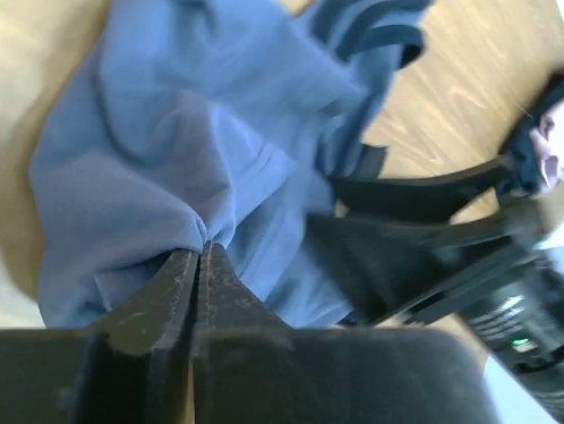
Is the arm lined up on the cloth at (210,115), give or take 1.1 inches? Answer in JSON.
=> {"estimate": true}
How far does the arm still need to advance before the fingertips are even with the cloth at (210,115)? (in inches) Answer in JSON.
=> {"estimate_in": 3.3}
